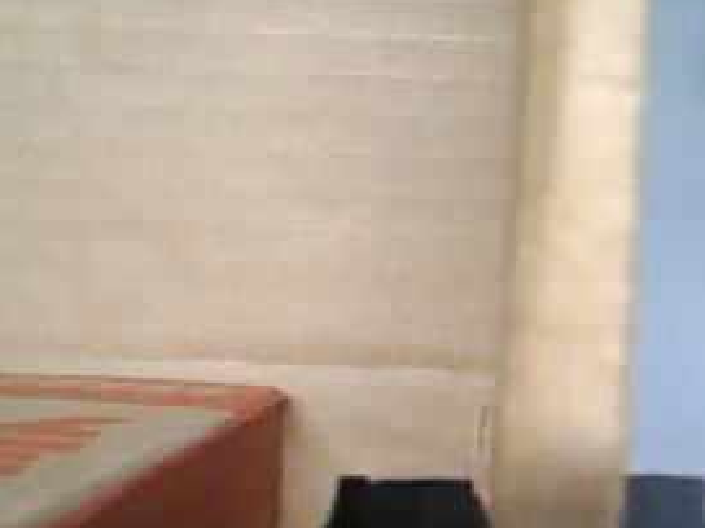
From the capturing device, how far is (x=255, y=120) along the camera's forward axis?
272mm

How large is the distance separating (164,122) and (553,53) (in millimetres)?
198

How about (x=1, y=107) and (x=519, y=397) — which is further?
(x=1, y=107)

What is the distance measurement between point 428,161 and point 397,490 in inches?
6.63

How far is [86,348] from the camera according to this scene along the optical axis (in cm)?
27.4

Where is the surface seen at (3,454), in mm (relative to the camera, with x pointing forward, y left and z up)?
(227, 57, -32)

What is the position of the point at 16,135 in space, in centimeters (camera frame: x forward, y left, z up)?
(27.8, 6.8, 2.7)

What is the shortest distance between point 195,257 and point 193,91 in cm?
3.5

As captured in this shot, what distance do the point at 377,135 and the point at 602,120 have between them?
0.187 meters

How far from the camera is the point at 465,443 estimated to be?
0.880ft

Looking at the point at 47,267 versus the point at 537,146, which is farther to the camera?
the point at 47,267

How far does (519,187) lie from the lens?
0.086m

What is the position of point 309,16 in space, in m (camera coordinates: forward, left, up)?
(0.264, 0.009, 0.050)

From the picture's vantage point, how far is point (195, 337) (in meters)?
0.272

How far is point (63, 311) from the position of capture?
278mm

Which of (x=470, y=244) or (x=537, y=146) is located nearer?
(x=537, y=146)

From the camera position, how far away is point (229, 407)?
0.797ft

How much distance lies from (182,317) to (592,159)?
0.199 meters

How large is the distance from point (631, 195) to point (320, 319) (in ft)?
0.618

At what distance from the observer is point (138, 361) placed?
0.271 meters

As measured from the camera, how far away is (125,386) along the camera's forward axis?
0.262 m
